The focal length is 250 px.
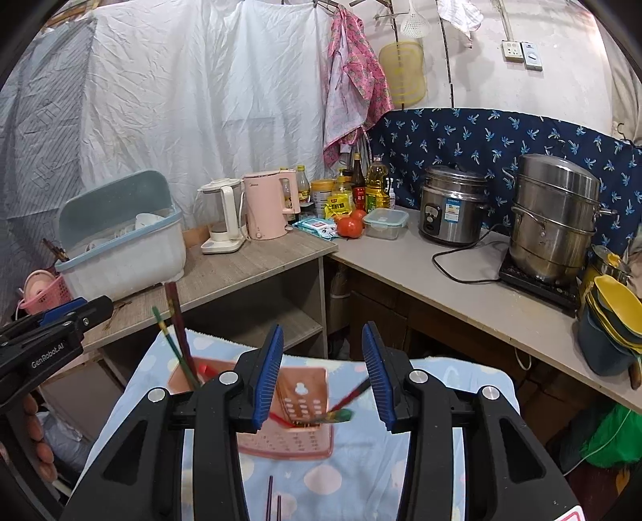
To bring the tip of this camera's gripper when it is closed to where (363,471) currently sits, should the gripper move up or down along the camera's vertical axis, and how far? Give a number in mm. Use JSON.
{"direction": "down", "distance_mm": 235}

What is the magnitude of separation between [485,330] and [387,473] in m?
0.369

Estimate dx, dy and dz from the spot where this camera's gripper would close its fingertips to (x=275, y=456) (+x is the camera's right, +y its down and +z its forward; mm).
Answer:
(-68, 226, 142)

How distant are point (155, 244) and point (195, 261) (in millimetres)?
210

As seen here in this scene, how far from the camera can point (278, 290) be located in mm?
1157

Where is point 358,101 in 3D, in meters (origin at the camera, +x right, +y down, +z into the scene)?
(0.172, -0.821, 1.011)

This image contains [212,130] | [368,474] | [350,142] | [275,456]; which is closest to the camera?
[368,474]

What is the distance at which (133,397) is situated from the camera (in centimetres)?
32.8

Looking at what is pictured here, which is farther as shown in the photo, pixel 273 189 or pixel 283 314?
pixel 283 314

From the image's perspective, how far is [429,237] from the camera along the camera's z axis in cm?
84.2

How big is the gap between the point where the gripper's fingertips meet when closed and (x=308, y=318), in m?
0.899

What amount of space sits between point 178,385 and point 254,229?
0.669 m

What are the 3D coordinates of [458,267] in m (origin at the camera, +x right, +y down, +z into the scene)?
(0.408, -0.008, 0.673)

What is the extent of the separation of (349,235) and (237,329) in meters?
0.575

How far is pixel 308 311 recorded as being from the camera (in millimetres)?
1013

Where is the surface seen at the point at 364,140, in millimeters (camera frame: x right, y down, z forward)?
(213, -666, 1154)

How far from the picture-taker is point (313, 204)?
1.033 metres

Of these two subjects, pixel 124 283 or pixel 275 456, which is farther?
pixel 124 283

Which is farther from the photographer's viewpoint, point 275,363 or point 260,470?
point 260,470

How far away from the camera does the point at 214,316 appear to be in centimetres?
100.7

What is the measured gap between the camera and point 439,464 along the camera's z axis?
0.135 feet

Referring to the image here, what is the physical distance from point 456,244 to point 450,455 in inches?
34.11

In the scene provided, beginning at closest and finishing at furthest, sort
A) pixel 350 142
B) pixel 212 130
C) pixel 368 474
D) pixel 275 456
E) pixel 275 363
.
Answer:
pixel 275 363, pixel 368 474, pixel 275 456, pixel 212 130, pixel 350 142

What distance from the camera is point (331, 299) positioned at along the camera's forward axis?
997 mm

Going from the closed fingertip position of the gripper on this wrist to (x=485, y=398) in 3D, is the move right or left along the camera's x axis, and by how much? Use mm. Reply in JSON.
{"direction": "right", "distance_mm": 52}

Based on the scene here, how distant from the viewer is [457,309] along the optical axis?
0.507 metres

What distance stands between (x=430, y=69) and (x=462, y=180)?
2.342ft
